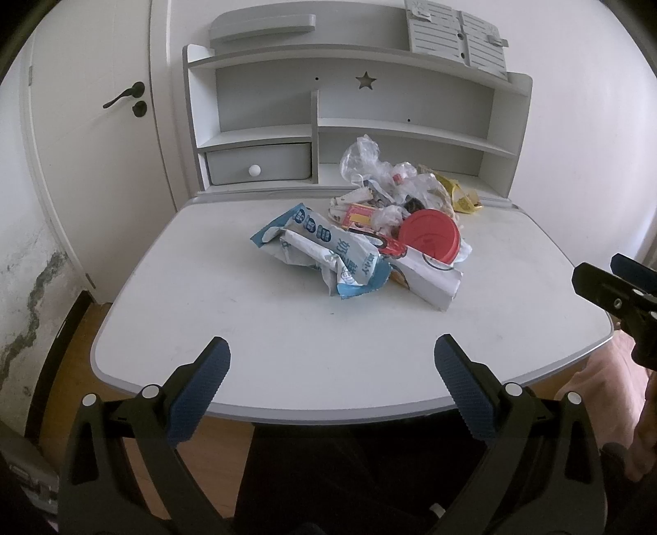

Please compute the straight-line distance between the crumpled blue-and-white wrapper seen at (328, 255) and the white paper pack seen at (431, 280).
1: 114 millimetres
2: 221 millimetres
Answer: 1
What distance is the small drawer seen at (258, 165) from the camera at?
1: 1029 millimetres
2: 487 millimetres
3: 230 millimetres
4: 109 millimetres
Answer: 2
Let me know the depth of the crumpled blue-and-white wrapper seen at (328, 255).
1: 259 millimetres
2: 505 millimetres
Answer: 1
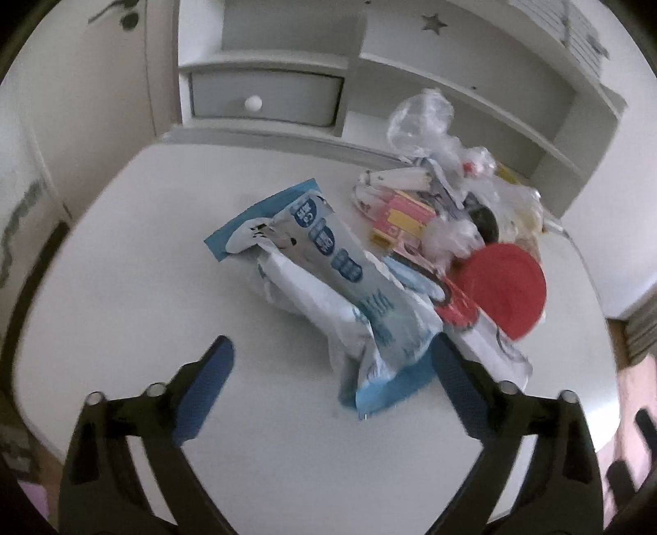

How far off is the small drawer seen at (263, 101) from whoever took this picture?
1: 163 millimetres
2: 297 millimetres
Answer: 2
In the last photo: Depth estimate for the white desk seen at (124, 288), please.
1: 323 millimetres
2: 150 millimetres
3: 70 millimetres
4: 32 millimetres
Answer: 2
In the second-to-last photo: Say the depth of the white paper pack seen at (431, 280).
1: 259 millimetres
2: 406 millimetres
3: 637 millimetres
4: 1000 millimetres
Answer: 1
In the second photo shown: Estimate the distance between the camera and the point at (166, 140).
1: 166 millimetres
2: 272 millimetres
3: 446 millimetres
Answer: 2
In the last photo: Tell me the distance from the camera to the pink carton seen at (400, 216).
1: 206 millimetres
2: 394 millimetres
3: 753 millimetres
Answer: 1
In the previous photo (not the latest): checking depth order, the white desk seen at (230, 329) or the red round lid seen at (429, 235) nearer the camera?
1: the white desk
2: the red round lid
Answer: 1
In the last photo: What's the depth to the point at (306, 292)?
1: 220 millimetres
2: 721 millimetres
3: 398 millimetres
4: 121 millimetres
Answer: 4
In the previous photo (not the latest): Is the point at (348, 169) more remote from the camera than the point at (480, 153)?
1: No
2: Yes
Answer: 1
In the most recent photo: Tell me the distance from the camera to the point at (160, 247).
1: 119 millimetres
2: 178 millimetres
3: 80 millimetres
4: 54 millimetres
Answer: 2
